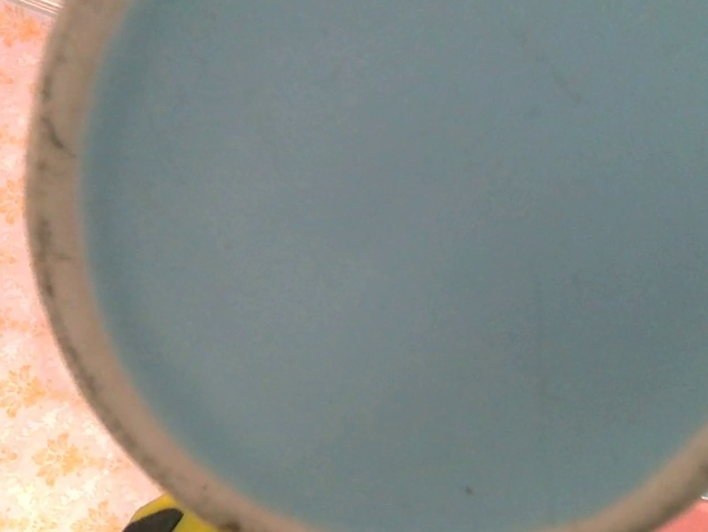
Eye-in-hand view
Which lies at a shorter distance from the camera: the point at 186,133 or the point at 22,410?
the point at 186,133
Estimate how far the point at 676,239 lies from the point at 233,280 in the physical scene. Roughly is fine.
about 2in
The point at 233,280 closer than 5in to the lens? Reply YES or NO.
YES
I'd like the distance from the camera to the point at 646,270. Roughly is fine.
about 2in
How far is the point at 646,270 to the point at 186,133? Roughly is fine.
about 2in
